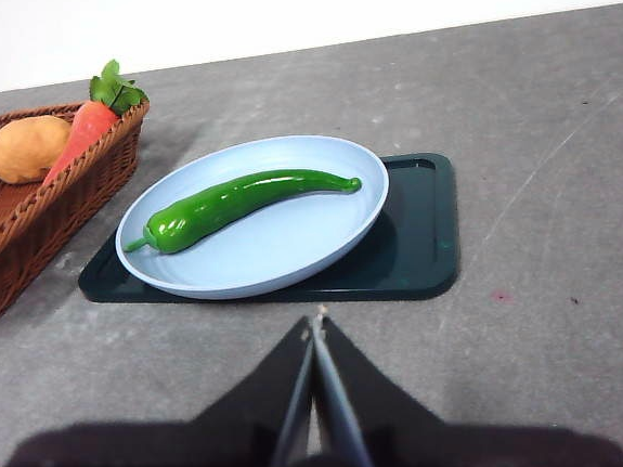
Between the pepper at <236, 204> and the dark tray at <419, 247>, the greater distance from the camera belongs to the pepper.
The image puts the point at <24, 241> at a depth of 35cm.
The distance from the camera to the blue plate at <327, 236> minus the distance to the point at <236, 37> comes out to -39cm.
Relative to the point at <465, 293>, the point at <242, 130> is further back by 25cm.
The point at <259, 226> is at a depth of 37cm.
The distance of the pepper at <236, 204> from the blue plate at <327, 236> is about 8cm.
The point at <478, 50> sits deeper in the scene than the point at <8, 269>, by 24cm.
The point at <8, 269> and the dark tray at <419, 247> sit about 28cm from each other.
